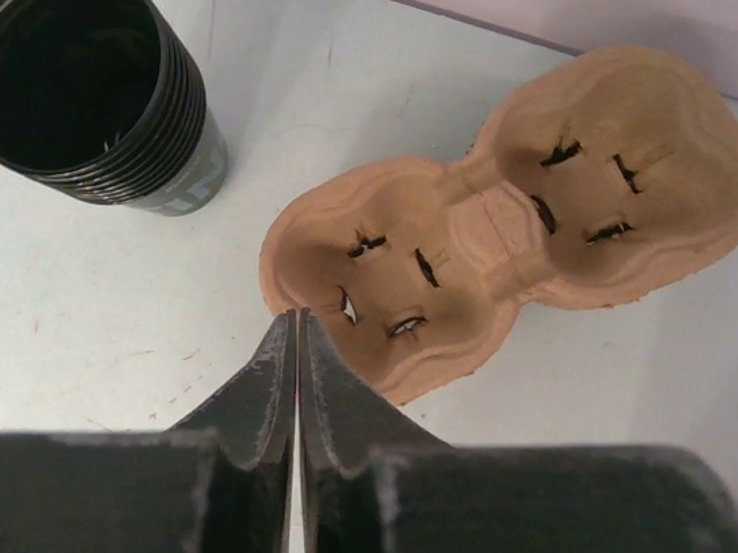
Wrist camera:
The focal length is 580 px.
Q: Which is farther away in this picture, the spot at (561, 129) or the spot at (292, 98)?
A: spot at (292, 98)
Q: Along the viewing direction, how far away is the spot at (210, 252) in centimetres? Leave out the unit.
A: 34.1
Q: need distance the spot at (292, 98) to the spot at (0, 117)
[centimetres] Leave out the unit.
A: 17.1
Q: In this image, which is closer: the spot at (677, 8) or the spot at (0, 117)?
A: spot at (0, 117)
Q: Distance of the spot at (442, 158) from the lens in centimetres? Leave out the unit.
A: 34.4
